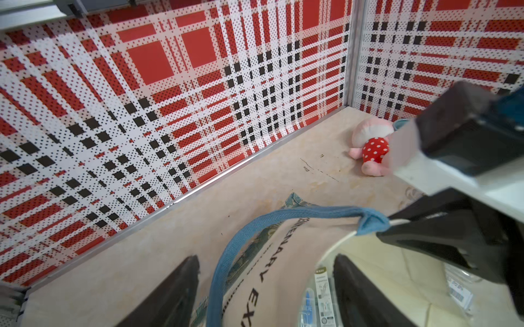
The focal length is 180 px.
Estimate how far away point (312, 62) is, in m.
0.661
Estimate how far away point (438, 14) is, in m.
0.495
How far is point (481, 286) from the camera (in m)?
0.307
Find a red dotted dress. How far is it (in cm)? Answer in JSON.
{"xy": [375, 149], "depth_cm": 49.3}
